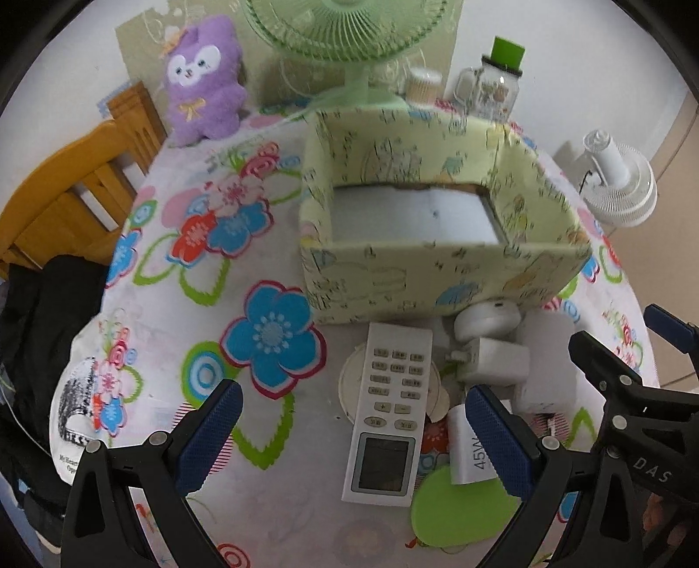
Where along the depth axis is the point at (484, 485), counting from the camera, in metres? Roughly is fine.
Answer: Its depth is about 0.15 m.
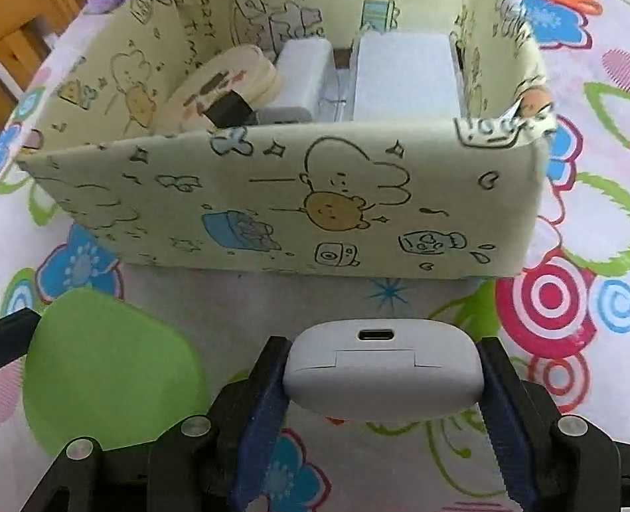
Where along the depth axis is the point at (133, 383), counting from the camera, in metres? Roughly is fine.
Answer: Its depth is about 0.12 m.
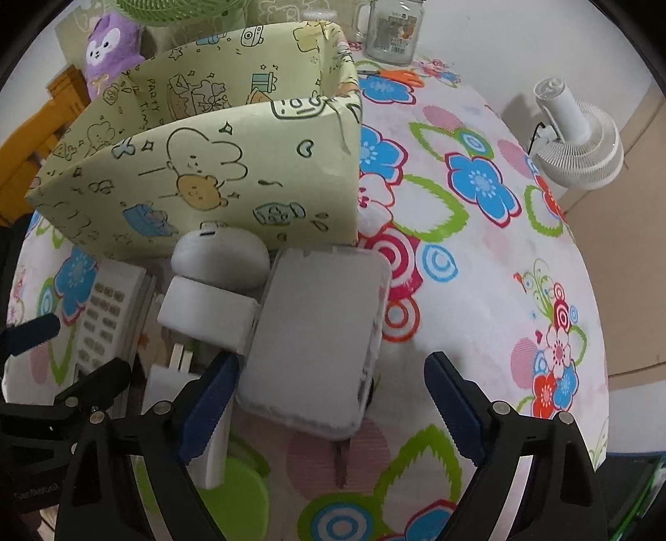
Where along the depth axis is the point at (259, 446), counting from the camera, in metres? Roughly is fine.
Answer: Its depth is about 0.12 m.
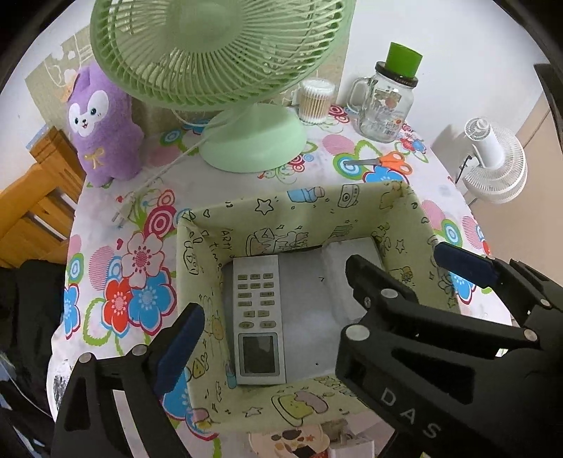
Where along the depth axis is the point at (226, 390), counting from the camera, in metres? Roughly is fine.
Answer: Its depth is about 0.13 m.
